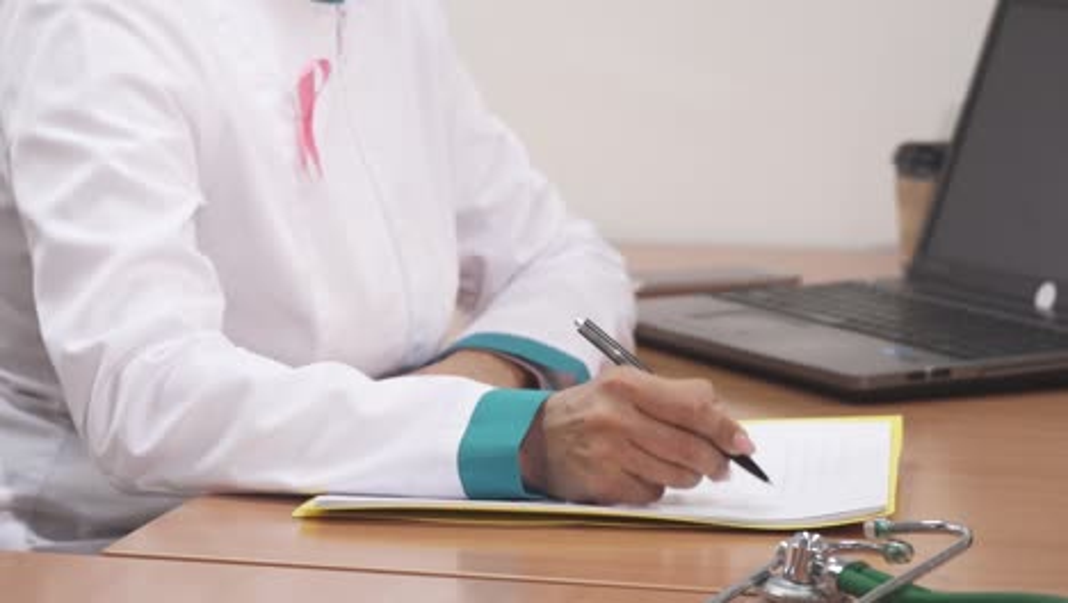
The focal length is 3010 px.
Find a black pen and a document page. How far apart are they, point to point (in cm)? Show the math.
Black pen: at (635, 362), depth ≈ 157.4 cm
Document page: at (788, 503), depth ≈ 148.9 cm
Gap across the image ≈ 10.0 cm
Depth gap = 157.4 − 148.9 = 8.5 cm
Straight-line distance = √(gap across the image² + depth gap²) = √(10.0² + 8.5²) = 13.1 cm
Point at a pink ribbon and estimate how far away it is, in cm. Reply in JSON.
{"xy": [306, 113], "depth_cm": 173.3}
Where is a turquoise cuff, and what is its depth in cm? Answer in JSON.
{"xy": [530, 355], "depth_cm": 185.5}
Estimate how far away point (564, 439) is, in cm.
150.9
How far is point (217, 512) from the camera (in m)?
1.504
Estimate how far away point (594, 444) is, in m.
1.497
